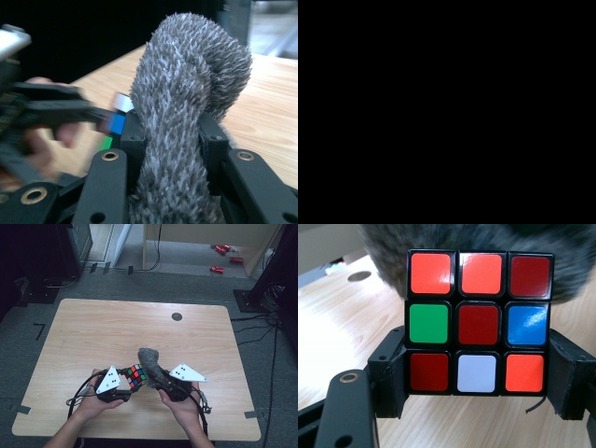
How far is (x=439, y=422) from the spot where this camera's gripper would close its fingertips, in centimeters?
9.5

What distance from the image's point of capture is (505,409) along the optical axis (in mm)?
173

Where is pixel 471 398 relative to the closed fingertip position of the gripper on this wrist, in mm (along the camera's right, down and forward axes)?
(11, 55, 73)

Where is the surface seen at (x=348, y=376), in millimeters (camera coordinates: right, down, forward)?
(-34, 14, 71)

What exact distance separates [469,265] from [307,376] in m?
0.23

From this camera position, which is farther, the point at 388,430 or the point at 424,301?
the point at 388,430

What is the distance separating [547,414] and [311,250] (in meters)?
1.73

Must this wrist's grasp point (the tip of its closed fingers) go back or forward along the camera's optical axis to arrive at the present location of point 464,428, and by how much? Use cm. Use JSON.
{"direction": "forward", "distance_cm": 5.4}

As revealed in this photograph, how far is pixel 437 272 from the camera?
80 mm

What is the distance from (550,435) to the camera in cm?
15.3

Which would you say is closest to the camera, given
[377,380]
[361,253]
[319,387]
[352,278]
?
[377,380]

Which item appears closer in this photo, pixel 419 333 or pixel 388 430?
pixel 419 333

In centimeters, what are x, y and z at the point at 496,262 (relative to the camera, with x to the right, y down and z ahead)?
(1.9, -2.9, 7.8)

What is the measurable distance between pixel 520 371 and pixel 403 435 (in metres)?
0.13

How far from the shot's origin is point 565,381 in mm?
65

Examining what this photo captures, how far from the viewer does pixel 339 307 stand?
1.097 feet

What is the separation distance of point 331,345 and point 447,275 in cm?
24.0

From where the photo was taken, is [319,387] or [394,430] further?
[319,387]

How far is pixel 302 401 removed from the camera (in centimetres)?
20.2

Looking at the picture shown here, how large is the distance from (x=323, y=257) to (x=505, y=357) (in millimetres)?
1789

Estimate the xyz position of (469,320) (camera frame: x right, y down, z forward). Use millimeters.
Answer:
(9, -6, 81)

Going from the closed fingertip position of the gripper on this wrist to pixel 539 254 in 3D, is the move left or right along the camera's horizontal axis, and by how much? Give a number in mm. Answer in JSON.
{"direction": "right", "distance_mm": 24}

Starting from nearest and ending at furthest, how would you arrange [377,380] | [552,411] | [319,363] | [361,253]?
[377,380] → [552,411] → [319,363] → [361,253]

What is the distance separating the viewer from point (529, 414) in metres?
0.17

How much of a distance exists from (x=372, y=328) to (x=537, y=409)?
0.23 meters

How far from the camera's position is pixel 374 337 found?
266mm

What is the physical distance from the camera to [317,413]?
6.4 centimetres
